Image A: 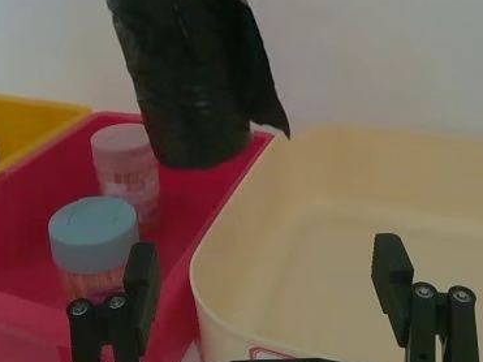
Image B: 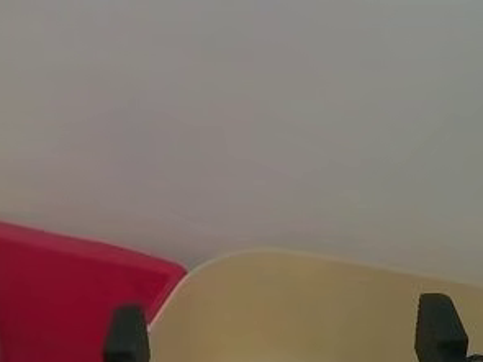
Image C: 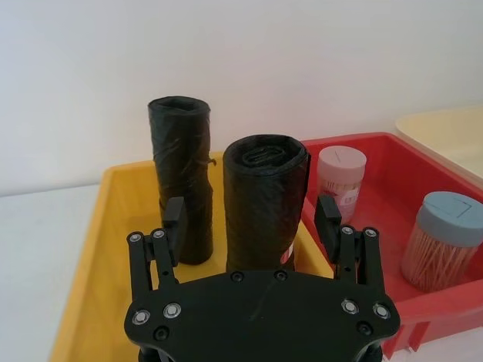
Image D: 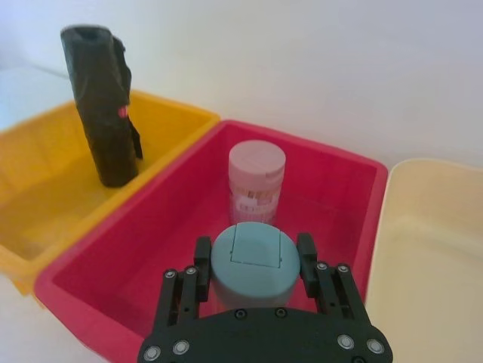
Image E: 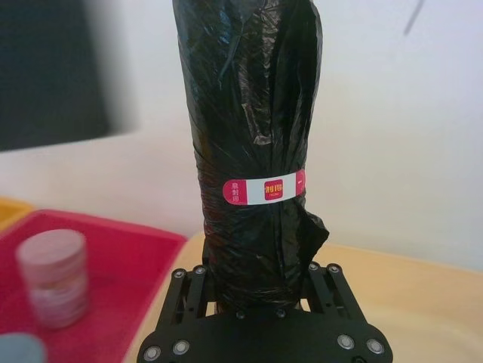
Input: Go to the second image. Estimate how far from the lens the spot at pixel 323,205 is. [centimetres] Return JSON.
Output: {"value_cm": 41.7}
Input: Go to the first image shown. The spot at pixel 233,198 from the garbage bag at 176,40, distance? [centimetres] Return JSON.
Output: {"value_cm": 16.6}
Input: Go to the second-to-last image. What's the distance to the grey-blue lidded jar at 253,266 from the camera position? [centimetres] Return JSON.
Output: {"value_cm": 15.4}
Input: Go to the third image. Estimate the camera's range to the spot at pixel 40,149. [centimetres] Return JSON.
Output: {"value_cm": 37.8}
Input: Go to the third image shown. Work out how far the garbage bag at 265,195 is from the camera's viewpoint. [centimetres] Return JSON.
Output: {"value_cm": 16.4}
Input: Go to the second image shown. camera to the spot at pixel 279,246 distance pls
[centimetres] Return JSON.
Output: {"value_cm": 44.0}
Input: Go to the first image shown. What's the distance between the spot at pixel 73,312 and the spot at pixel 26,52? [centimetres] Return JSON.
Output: {"value_cm": 52.5}
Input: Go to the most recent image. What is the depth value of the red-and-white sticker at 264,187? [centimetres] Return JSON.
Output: {"value_cm": 10.9}
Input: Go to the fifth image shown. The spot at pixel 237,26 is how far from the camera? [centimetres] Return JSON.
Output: {"value_cm": 8.8}
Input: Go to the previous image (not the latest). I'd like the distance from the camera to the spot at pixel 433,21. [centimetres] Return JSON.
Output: {"value_cm": 28.2}
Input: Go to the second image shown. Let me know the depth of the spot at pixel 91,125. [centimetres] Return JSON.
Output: {"value_cm": 44.0}
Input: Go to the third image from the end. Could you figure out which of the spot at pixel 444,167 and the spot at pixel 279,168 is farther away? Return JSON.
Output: {"value": "spot at pixel 444,167"}
